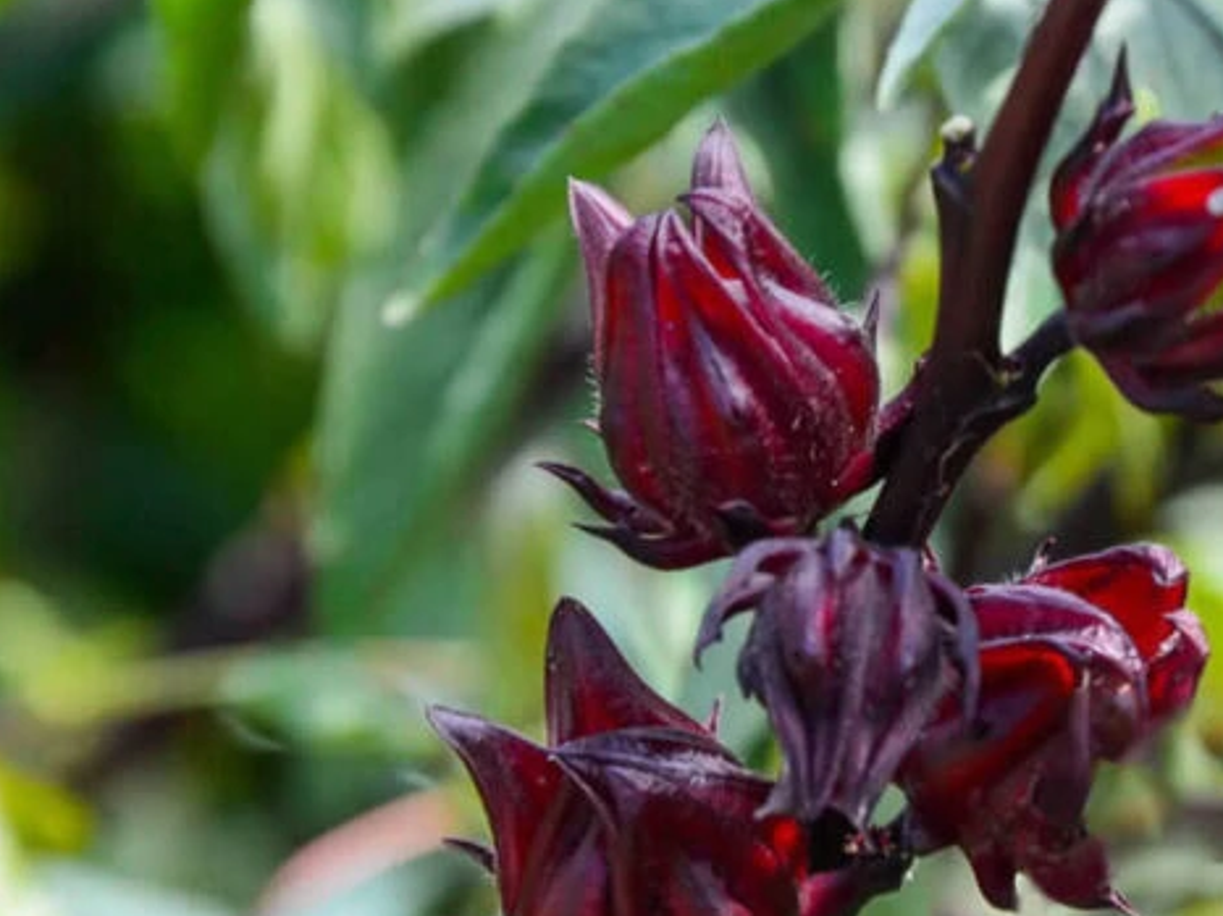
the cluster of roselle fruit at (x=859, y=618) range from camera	42.4 centimeters
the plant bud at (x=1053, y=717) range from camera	43.9 centimeters
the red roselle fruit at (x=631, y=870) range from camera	44.4 centimeters
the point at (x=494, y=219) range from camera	52.2 centimeters
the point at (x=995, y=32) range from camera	54.2 centimeters
